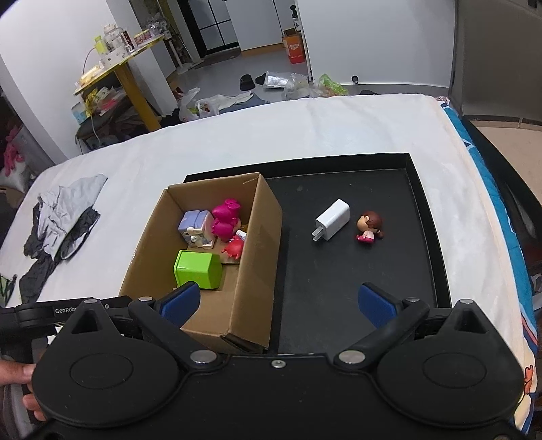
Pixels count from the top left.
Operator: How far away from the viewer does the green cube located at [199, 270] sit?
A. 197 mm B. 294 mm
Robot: B.
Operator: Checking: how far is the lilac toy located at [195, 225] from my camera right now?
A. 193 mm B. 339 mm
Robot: B.
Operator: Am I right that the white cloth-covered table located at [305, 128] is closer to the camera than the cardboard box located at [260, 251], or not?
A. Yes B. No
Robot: B.
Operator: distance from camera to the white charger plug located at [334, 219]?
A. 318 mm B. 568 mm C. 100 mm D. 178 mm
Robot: A.
